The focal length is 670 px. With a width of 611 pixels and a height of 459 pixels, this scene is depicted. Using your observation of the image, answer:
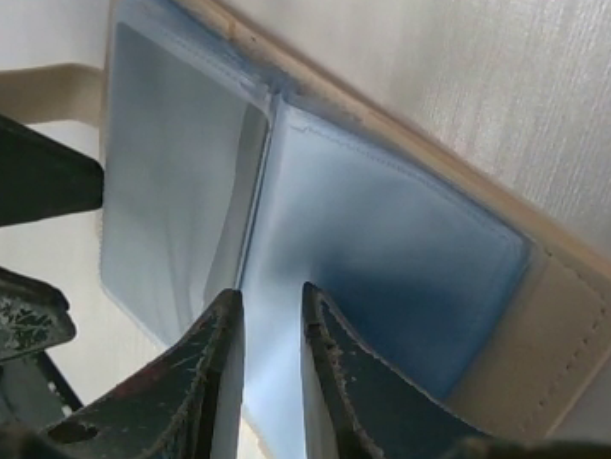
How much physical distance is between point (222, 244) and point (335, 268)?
0.04m

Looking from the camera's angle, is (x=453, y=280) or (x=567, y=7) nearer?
(x=567, y=7)

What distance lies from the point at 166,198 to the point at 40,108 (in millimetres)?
70

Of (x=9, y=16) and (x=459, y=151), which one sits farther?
(x=9, y=16)

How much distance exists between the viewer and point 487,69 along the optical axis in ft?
0.36

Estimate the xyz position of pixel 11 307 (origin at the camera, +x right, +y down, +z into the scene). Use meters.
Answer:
(-0.064, 0.017, 0.143)

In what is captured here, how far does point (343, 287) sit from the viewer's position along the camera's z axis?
14.2cm

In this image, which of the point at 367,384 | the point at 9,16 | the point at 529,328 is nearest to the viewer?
the point at 367,384

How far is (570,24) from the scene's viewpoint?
0.10 meters

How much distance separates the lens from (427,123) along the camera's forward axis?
0.396ft

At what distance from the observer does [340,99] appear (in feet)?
0.44

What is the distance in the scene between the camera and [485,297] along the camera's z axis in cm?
11.7

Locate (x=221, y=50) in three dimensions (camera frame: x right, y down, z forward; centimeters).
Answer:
(-2.0, -4.2, 15.7)

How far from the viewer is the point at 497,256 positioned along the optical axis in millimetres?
114

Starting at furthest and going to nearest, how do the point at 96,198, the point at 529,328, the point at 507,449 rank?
the point at 96,198, the point at 529,328, the point at 507,449

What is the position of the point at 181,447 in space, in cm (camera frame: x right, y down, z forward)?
(-1.3, 2.3, 7.1)

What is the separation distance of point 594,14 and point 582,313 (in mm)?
45

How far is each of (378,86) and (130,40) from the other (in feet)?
0.29

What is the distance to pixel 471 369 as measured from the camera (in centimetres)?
12.5

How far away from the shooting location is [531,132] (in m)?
0.11

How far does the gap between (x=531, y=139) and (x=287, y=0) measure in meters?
0.06

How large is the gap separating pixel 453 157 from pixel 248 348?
0.08 metres

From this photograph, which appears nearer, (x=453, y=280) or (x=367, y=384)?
(x=367, y=384)
